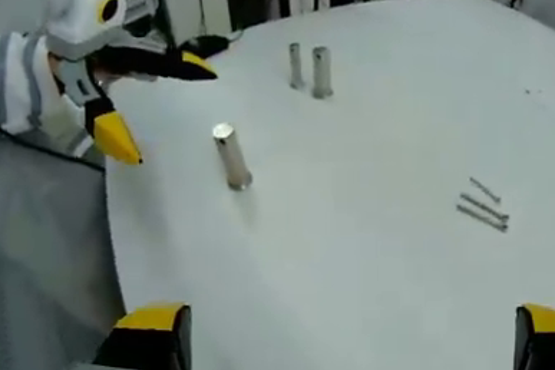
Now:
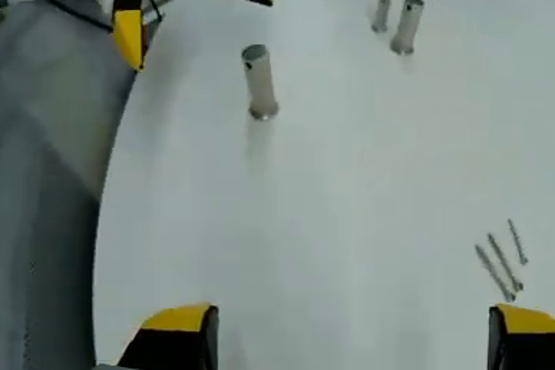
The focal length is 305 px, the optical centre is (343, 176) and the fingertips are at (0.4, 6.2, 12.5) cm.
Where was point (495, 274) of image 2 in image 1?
[479, 216]
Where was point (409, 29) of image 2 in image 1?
[324, 75]
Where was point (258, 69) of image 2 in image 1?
[230, 143]
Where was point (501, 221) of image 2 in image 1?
[466, 182]
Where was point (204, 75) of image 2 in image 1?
[173, 172]
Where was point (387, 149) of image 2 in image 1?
[352, 171]
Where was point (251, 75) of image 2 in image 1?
[225, 150]
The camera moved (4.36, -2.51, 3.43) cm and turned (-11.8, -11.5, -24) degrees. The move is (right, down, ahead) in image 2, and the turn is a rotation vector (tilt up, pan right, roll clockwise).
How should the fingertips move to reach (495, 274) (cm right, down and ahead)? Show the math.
Same point in image 1: (479, 216)
Lens distortion: large, but it has little effect on this depth
With the camera's turn undone = (479, 216) rotated by (11.8, 11.5, 24) degrees = (536, 225)
Shift in y = 225 − 274 = -49 px
Pixels from centre = 225 − 176 = 49 px
Depth = (focal length × move down − pixels from centre × move ahead) / shift = (305 × (-2.51) − 49 × 3.43) / (-49) = (-765.55 − 168.07) / (-49) = -933.62 / (-49) = 19.1 cm
Right of the camera ≈ 10.9 cm
Down from the camera ≈ 7.1 cm
From the fingertips = (right, down, depth) − fingertips = (10.9, 7.1, 19.1) − (0.4, 6.2, 12.5) = (10.5, 0.9, 6.6) cm
Would the fingertips close on that exact spot? no
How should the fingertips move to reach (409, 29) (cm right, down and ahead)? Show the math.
Same point in image 1: (324, 75)
Lens distortion: too large to triangulate
Depth by eye ≈ 27.8 cm
Right of the camera ≈ 6.7 cm
Down from the camera ≈ -14.9 cm
From the fingertips = (right, down, depth) − fingertips = (6.7, -14.9, 27.8) − (0.4, 6.2, 12.5) = (6.3, -21.1, 15.3) cm
Would the fingertips close on that exact spot? no
